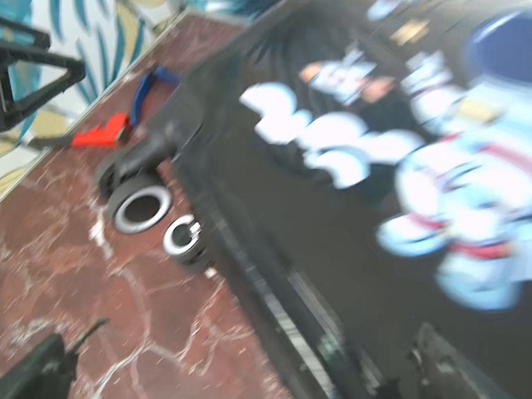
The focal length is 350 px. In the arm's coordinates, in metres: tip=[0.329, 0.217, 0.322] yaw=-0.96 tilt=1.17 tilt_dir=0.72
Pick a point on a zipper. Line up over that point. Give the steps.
Zipper: at (301, 344)
Going straight down, the gripper lands at: (281, 395)
Gap right in the image ≈ 0.010 m
Gap up in the image ≈ 0.018 m
Image right, in the arm's axes = (cos(yaw), sin(yaw)) = (cos(-0.96), sin(-0.96)) = (0.574, -0.819)
Image up, in the arm's axes = (-sin(yaw), cos(yaw)) = (0.819, 0.574)
Move = gap right * image right + gap up * image up = 0.010 * (0.574, -0.819) + 0.018 * (0.819, 0.574) = (0.020, 0.002) m
New position = tip + move = (0.329, 0.217) + (0.020, 0.002) = (0.349, 0.219) m
Distance to move = sqrt(0.020^2 + 0.002^2) = 0.02010 m
Lined up before the move (within 0.02 m)? 0.02010 >= 0.02, so no
